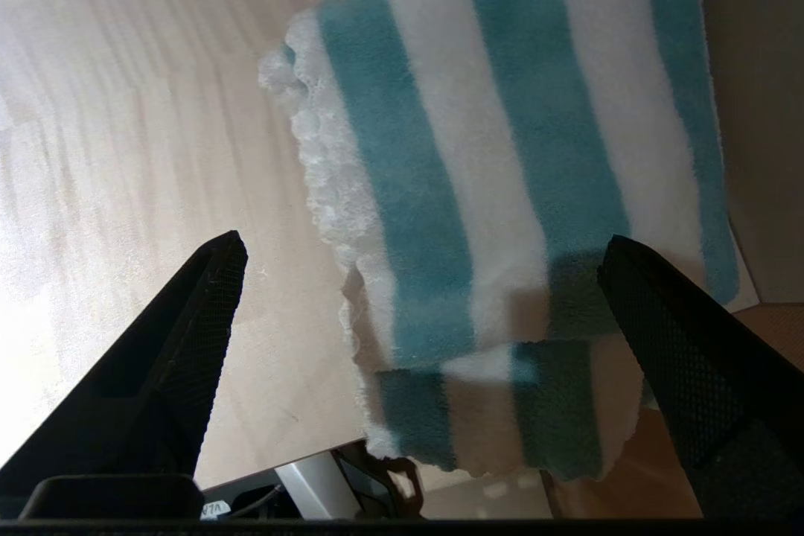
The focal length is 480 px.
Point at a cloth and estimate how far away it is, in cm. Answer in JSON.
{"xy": [506, 187], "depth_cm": 17.1}
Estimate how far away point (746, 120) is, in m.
0.206
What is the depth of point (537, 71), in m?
0.170
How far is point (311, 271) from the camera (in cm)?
23.2
